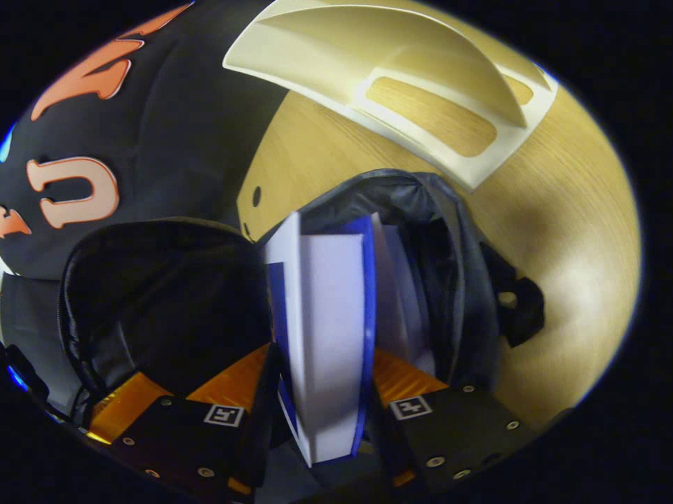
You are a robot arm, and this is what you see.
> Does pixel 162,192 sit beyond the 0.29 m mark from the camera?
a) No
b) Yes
b) Yes
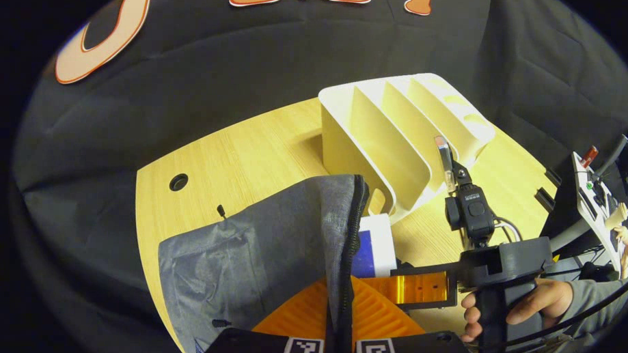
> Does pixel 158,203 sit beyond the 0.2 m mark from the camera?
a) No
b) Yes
b) Yes
